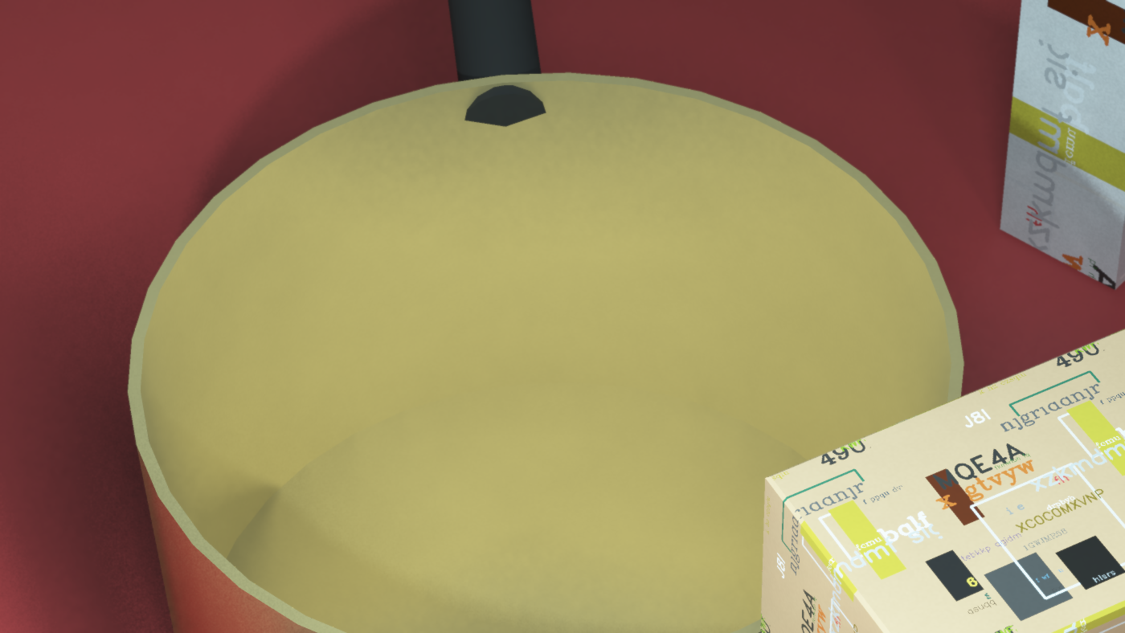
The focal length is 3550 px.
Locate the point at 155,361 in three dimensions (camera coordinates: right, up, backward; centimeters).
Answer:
(-10.0, -1.1, -86.8)

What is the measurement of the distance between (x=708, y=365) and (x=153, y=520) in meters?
0.191

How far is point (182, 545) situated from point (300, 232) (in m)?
0.127

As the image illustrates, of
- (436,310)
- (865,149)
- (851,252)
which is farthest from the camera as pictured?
(865,149)

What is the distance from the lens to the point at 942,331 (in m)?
0.859

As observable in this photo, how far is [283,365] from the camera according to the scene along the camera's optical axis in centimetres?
94.4

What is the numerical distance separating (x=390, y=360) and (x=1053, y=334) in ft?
0.626

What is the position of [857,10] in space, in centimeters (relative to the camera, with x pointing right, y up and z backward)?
(9.2, 9.6, -111.0)

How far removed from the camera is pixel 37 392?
100.3cm

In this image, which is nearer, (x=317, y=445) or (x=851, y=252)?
(x=851, y=252)

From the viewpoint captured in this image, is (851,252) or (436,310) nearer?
(851,252)

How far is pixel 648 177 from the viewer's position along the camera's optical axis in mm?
936

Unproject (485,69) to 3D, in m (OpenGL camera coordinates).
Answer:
(-0.020, 0.064, -0.922)

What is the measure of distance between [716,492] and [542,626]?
0.216ft

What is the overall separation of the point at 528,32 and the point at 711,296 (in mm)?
88

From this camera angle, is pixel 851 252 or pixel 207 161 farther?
pixel 207 161

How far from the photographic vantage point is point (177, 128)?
3.537 ft

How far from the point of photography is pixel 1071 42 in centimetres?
97.3

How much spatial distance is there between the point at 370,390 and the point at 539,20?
0.593 ft

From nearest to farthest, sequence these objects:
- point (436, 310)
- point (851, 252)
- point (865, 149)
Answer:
point (851, 252)
point (436, 310)
point (865, 149)

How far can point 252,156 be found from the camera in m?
1.069

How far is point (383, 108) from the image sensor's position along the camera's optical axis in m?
0.912

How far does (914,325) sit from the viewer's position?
0.886 meters
